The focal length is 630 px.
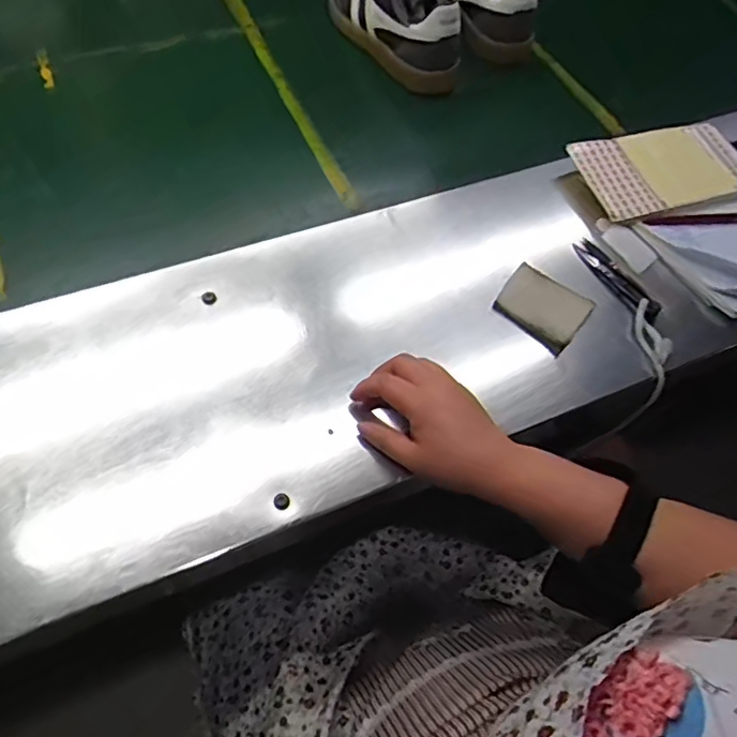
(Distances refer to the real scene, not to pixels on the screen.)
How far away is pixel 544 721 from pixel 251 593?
0.401 m

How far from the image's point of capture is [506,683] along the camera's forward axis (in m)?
0.412

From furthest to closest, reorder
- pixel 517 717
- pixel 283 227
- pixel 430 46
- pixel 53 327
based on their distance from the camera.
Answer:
pixel 430 46 → pixel 283 227 → pixel 53 327 → pixel 517 717

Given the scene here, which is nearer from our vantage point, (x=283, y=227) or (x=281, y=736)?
(x=281, y=736)

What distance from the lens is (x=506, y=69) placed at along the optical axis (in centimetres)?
81.3

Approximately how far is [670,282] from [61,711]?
107.9cm

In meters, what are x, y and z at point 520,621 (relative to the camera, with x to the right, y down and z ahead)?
(0.125, 0.210, 0.523)

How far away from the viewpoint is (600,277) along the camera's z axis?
0.602 m

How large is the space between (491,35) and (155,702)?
1122mm

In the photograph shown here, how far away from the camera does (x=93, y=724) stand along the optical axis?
1012 millimetres

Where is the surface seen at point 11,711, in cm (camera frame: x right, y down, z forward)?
(-55.3, 53.2, 97.9)

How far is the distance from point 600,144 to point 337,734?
1.965ft

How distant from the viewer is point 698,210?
0.637m

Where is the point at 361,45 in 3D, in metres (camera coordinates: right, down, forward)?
(-0.009, -0.415, 0.812)

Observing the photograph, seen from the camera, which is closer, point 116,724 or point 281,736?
point 281,736

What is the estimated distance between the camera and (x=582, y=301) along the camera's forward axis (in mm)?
572

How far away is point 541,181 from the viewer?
66.7cm

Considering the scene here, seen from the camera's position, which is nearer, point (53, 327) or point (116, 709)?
point (53, 327)

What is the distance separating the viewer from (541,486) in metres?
0.429

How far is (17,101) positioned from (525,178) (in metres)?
0.568

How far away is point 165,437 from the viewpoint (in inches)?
19.06

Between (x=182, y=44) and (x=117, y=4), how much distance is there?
42.8 cm

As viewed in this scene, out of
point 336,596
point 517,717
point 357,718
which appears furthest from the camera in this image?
point 336,596
